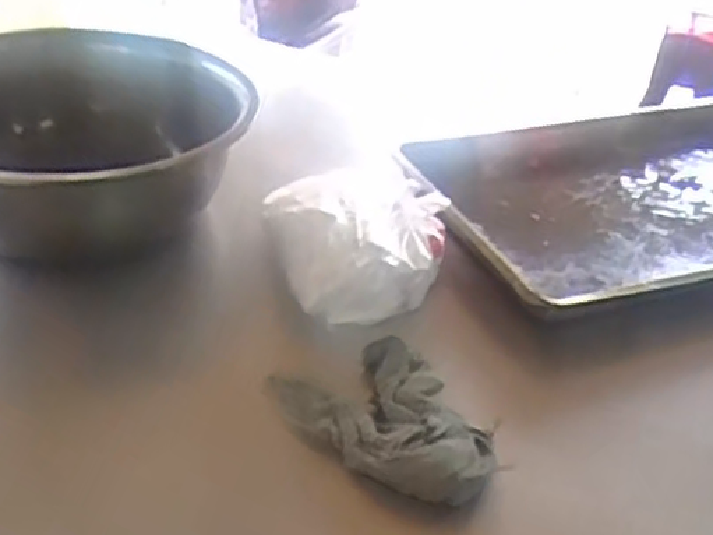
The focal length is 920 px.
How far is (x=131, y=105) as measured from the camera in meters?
1.164

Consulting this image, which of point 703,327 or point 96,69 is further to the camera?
point 96,69

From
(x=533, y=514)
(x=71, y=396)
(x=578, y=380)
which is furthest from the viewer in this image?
(x=71, y=396)

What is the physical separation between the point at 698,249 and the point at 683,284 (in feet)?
0.518

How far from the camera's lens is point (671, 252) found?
43.51 inches

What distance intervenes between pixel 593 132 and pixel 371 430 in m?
0.702

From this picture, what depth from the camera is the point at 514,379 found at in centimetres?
93.7

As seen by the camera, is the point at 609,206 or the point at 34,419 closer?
the point at 34,419

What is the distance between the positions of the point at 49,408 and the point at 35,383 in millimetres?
34

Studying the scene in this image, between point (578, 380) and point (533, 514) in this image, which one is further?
point (578, 380)

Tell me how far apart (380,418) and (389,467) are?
0.065m

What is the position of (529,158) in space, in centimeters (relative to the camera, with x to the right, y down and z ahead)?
(24.9, -15.6, 130.7)

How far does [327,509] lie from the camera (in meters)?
0.744

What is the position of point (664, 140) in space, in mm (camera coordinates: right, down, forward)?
(447, -184, 1312)

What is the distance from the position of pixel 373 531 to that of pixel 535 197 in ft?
1.989

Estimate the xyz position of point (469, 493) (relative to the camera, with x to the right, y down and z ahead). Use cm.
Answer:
(9.0, 17.9, 73.0)

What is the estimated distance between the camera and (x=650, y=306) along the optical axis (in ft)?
3.218

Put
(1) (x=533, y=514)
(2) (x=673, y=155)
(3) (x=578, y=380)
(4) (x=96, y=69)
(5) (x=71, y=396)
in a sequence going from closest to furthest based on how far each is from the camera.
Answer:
(1) (x=533, y=514) → (3) (x=578, y=380) → (5) (x=71, y=396) → (4) (x=96, y=69) → (2) (x=673, y=155)

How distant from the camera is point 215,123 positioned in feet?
3.640

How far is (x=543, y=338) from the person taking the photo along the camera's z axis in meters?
0.983

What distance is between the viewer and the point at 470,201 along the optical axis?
1.175 meters

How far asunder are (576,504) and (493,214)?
19.14 inches

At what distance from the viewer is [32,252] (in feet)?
3.331
